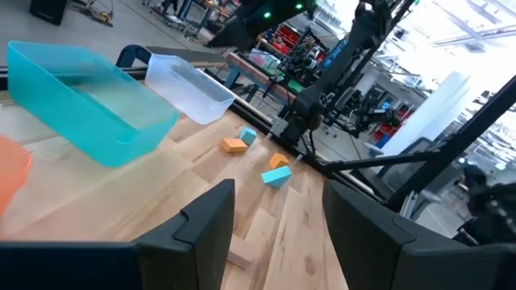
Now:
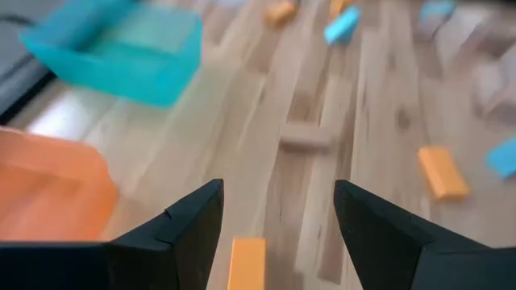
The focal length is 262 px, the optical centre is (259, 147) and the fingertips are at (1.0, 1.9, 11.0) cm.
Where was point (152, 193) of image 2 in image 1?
[51, 236]
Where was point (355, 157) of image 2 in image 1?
[268, 282]
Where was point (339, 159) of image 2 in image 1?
[254, 278]
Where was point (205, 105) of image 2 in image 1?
[146, 182]
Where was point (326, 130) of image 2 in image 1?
[249, 248]
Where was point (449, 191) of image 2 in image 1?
out of view
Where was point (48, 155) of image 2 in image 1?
out of view
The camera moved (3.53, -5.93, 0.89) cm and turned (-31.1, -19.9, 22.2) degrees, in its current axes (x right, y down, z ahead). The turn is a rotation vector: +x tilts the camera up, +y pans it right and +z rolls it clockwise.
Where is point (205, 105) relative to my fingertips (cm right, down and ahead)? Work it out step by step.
In image 1: (146, 182)
Lens distortion: small
With the camera's turn undone = (146, 182) rotated by (31.1, 19.9, -22.2) degrees = (233, 61)
Parallax in y = 61 - 105 = -44 px
Pixels from centre = 61 - 147 = -86 px
Depth = (focal length * move down - pixels from centre * move ahead) / parallax = (262 * (-5.93) - (-86) * 0.89) / (-44) = (-1553.66 - (-76.54)) / (-44) = -1477.12 / (-44) = 33.6 cm
Right of the camera = (x - centre x) * depth / focal length = (205 - 259) * 33.6 / 262 = -6.9 cm
Down from the camera = (y - centre y) * depth / focal length = (105 - 147) * 33.6 / 262 = -5.4 cm
Offset = (right, down, depth) - fingertips = (-6.9, -5.4, 33.6) - (1.0, 1.9, 11.0) = (-7.9, -7.3, 22.6) cm
Between the fingers? no
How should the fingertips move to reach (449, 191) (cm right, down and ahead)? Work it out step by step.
In image 1: out of view, so can't triangulate
Estimated depth ≈ 28.0 cm
Right of the camera ≈ 20.5 cm
Down from the camera ≈ 4.8 cm
Offset = (right, down, depth) - fingertips = (20.5, 4.8, 28.0) - (1.0, 1.9, 11.0) = (19.5, 2.9, 17.0) cm
Between the fingers? no
